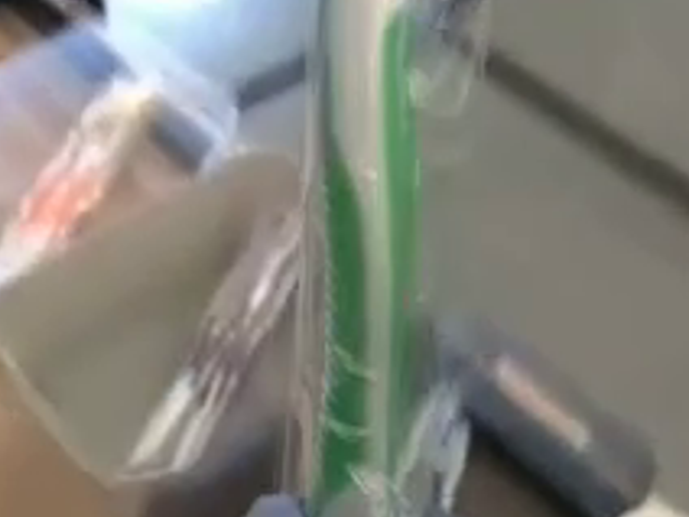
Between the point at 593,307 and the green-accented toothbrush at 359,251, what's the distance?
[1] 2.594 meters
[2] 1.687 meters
2
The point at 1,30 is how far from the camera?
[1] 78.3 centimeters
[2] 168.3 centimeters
1
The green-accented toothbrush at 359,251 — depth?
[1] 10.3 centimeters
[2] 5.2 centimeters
1
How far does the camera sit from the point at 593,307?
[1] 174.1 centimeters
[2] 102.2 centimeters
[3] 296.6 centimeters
1
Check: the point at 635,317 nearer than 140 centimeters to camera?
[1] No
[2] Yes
1
